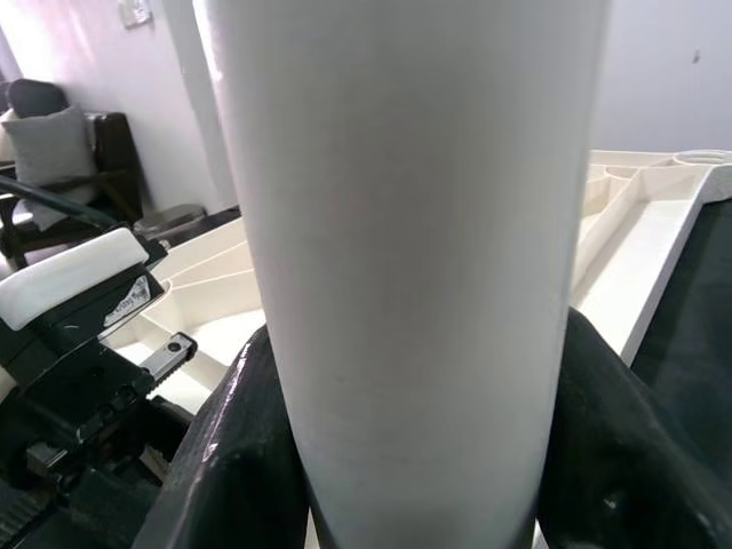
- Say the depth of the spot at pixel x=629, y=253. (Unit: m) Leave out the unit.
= 0.315
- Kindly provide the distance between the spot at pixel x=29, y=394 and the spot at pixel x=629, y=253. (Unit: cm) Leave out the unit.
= 34.1
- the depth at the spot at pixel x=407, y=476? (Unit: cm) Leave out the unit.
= 5.5
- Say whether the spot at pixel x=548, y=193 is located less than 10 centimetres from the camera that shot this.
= Yes
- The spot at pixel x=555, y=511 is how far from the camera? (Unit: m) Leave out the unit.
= 0.061
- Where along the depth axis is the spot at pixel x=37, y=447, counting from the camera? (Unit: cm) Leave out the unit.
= 16.7
